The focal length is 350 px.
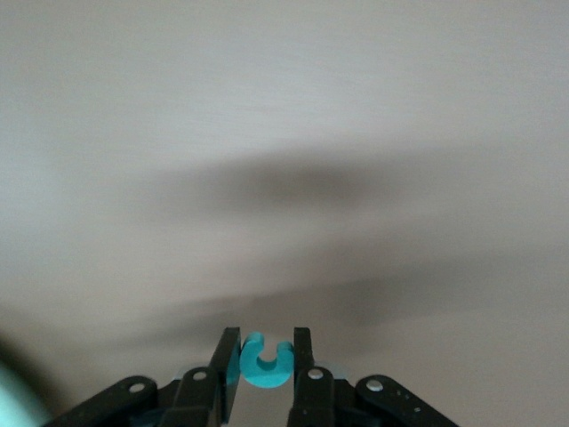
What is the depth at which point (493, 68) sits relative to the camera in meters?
0.172

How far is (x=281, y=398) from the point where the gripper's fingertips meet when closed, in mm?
70

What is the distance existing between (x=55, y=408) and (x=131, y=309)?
8.5 centimetres

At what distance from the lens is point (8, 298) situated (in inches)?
7.95

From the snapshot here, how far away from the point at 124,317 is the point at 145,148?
3.95 inches

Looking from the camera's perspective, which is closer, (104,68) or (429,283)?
(104,68)

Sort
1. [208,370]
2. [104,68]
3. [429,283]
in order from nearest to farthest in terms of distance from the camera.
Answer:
[208,370]
[104,68]
[429,283]

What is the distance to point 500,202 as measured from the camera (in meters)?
0.186

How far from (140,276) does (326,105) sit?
141 millimetres

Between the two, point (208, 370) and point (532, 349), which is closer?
point (208, 370)

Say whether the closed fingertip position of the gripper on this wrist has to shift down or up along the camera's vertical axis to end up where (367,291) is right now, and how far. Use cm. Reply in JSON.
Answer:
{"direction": "up", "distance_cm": 2.0}

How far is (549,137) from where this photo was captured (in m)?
0.179

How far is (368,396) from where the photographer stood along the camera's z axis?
4.10 inches

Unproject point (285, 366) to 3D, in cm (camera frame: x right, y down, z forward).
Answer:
(-0.1, 6.7, 15.4)

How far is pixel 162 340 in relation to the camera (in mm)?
206

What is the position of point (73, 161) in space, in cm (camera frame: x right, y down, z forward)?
(-11.6, -3.0, 18.5)

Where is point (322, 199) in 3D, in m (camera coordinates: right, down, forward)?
(0.019, -0.010, 0.187)

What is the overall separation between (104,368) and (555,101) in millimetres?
294

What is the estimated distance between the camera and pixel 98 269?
0.648 feet

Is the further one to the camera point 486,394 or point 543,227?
point 486,394

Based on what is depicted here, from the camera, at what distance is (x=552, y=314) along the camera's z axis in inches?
7.80

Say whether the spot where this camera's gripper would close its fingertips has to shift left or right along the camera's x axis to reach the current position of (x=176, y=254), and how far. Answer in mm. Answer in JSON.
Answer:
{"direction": "left", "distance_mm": 52}

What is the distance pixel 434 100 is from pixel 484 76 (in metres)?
0.027

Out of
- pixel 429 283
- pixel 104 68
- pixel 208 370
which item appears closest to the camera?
pixel 208 370

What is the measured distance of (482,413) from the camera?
21.2 centimetres

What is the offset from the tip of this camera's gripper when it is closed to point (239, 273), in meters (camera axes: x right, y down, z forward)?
(-0.017, -0.030, 0.032)

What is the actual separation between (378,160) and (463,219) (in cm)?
5.8
